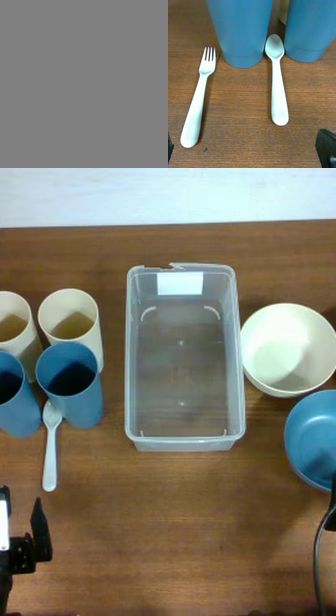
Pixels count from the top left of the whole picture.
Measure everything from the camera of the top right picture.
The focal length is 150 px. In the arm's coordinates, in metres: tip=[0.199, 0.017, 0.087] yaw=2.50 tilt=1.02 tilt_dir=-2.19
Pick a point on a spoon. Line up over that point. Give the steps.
Spoon: at (277, 81)
Spot straight below the gripper: (247, 157)
Error right in the picture ≈ 0.046 m
Error up in the picture ≈ 0.103 m
Picture right, in the arm's axes = (cos(yaw), sin(yaw)) = (cos(2.50), sin(2.50)) = (-0.801, 0.598)
Picture up, in the arm's axes = (-sin(yaw), cos(yaw)) = (-0.598, -0.801)
Move = error right × picture right + error up × picture up = 0.046 × (-0.801, 0.598) + 0.103 × (-0.598, -0.801) = (-0.098, -0.055) m
Target = tip + move = (0.199, 0.017) + (-0.098, -0.055) = (0.101, -0.038) m
Length of the move = √((-0.098)² + (-0.055)²) = 0.112 m
Lined up already (within 0.02 m)? 0.112 ≥ 0.02, so no
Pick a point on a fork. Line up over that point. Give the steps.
Fork: at (199, 105)
Spot straight below the gripper: (247, 157)
Error right in the picture ≈ -0.066 m
Error up in the picture ≈ 0.065 m
Picture right, in the arm's axes = (cos(yaw), sin(yaw)) = (cos(2.50), sin(2.50)) = (-0.801, 0.598)
Picture up, in the arm's axes = (-sin(yaw), cos(yaw)) = (-0.598, -0.801)
Move = error right × picture right + error up × picture up = -0.066 × (-0.801, 0.598) + 0.065 × (-0.598, -0.801) = (0.014, -0.092) m
Target = tip + move = (0.199, 0.017) + (0.014, -0.092) = (0.213, -0.075) m
Length of the move = √(0.014² + (-0.092)²) = 0.093 m
Lined up already (within 0.02 m)? 0.093 ≥ 0.02, so no
